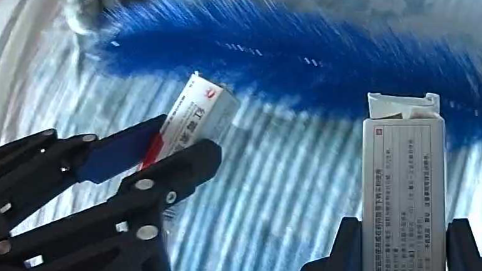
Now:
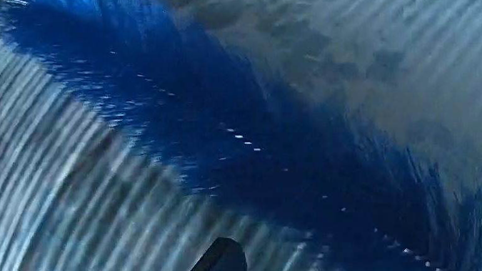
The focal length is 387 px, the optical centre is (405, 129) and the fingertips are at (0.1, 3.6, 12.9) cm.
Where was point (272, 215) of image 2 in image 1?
[363, 111]
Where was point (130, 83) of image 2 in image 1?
[236, 58]
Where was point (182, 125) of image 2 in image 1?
[281, 74]
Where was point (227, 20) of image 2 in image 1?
[293, 5]
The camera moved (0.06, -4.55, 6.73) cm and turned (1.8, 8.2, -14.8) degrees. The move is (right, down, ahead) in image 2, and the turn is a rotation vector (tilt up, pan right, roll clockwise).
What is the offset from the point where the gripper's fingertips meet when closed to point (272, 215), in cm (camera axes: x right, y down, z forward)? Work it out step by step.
In image 1: (363, 111)
Lens distortion: small
Without the rotation = (363, 111) rotated by (-1.8, -8.2, 14.8) degrees = (311, 105)
Parallax in y = 105 - 215 = -110 px
Pixels from centre = 105 - 129 = -24 px
Depth = (focal length * move down - pixels from centre * move ahead) / parallax = (387 * (-4.55) - (-24) * 6.73) / (-110) = (-1760.85 - (-161.52)) / (-110) = -1599.33 / (-110) = 14.5 cm
Right of the camera ~ -5.3 cm
Down from the camera ~ 3.4 cm
From the fingertips = (right, down, depth) - fingertips = (-5.3, 3.4, 14.5) - (0.1, 3.6, 12.9) = (-5.4, -0.2, 1.6) cm
Would the fingertips close on that exact spot? no
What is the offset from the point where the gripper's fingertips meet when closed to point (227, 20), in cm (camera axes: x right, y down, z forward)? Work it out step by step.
In image 1: (293, 5)
Lens distortion: too large to triangulate
Depth by eye ~ 18.2 cm
Right of the camera ~ -9.4 cm
Down from the camera ~ -5.7 cm
From the fingertips = (right, down, depth) - fingertips = (-9.4, -5.7, 18.2) - (0.1, 3.6, 12.9) = (-9.5, -9.3, 5.3) cm
Would the fingertips close on that exact spot? no
